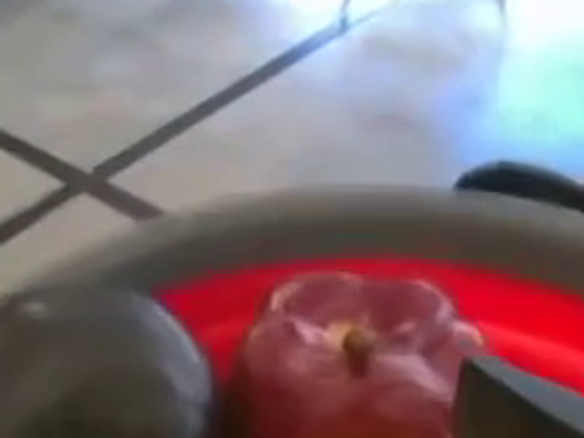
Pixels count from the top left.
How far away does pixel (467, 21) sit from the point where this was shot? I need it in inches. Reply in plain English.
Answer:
From where the picture was taken, pixel (467, 21) is about 114.9 in away.
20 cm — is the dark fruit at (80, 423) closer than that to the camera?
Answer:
yes
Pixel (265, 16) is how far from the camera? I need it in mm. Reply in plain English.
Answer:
In camera coordinates, pixel (265, 16) has a depth of 3043 mm.
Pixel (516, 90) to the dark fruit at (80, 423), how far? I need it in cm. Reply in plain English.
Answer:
The segment joining pixel (516, 90) and the dark fruit at (80, 423) has a length of 251.6 cm.
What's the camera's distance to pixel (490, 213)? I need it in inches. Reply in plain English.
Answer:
The distance from the camera to pixel (490, 213) is 7.8 in.
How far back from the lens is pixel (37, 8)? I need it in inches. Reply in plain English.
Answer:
In this image, the depth of pixel (37, 8) is roughly 126.0 in.
